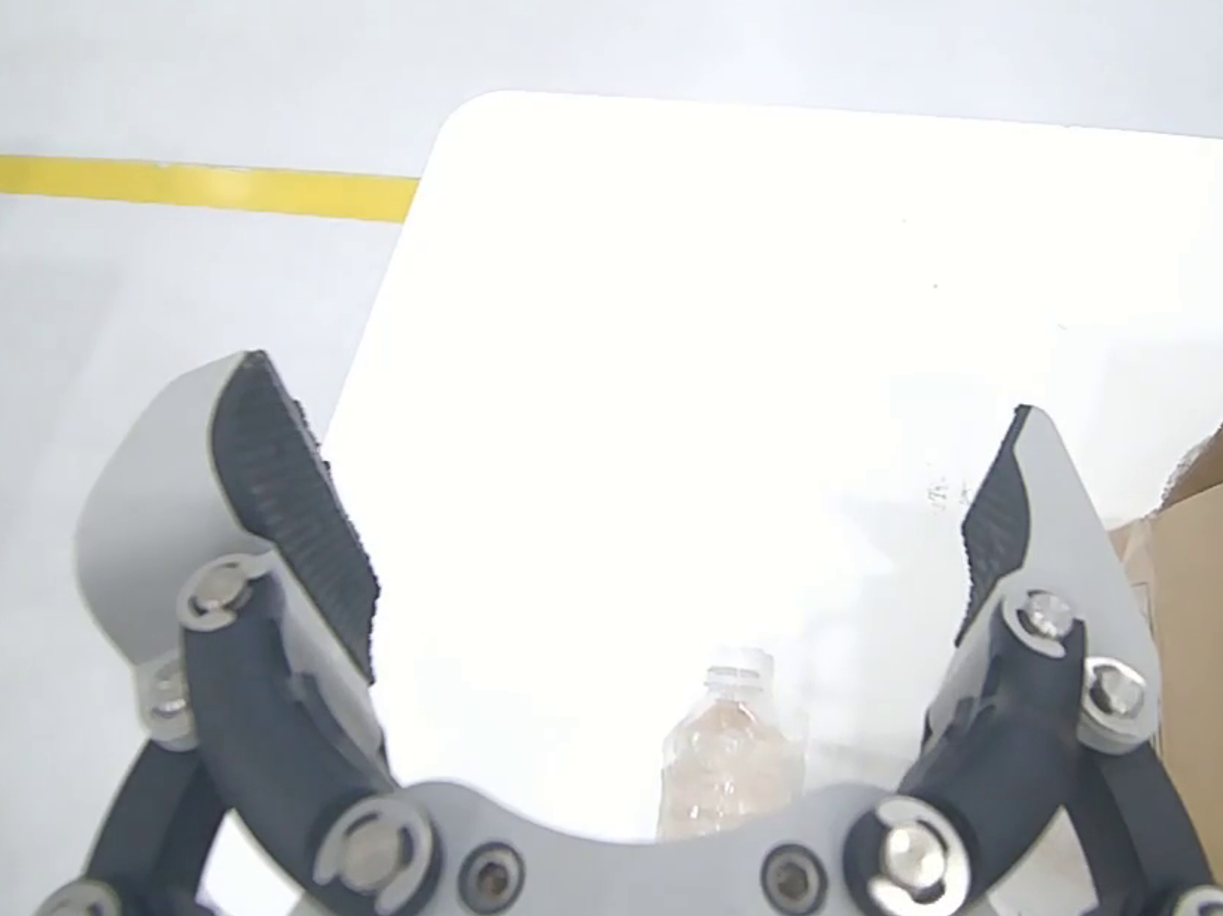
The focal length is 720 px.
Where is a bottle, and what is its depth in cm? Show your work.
Location: (731, 766)
Edges: (664, 744), (795, 744)
Size in pixels = 795 − 664 = 131 px
Actual size ≈ 7.1 cm
Depth = focal length × actual size ÷ size in pixels = 720 × 7.1 ÷ 131 = 39.0 cm
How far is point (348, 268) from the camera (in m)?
1.281
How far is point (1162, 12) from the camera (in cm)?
124.6
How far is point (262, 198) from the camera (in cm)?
136.9
